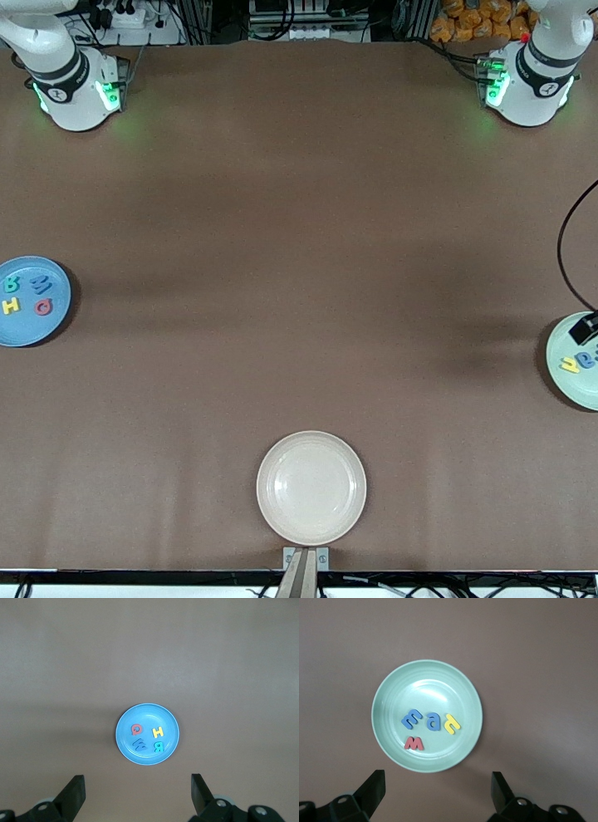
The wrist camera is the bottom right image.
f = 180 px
remaining fingertip advance to the green plate seen at x=434, y=686 ... 18.4 cm
wrist-cam end effector alignment to the green plate seen at x=434, y=686 ... 1.9 cm to the left, 9.4 cm up
